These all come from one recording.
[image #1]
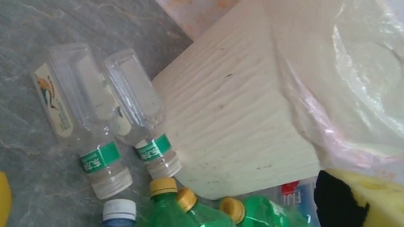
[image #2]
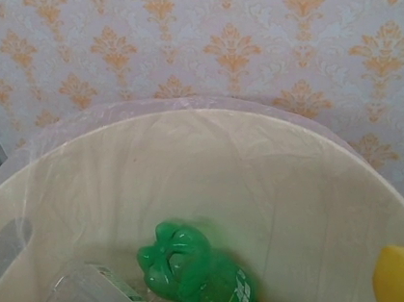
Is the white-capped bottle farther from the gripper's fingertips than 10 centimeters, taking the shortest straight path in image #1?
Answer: Yes
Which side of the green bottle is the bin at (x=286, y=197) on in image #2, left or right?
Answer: right
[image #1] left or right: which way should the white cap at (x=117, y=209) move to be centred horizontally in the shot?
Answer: right
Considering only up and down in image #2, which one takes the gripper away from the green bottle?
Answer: up
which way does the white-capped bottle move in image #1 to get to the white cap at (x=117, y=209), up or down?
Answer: down
